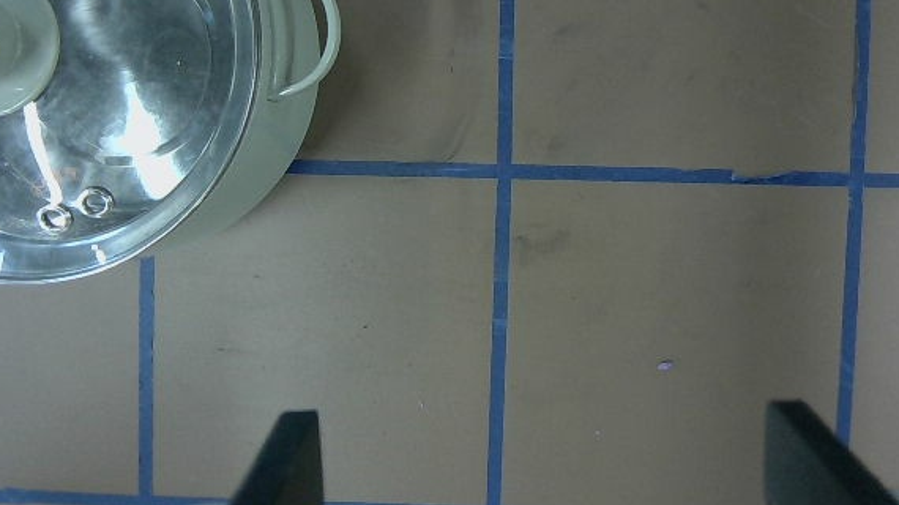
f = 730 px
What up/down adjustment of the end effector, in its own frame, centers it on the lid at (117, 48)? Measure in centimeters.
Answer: 9.2 up
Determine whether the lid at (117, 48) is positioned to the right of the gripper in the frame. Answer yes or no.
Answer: no
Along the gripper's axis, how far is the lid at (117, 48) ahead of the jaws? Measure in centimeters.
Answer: 24.4
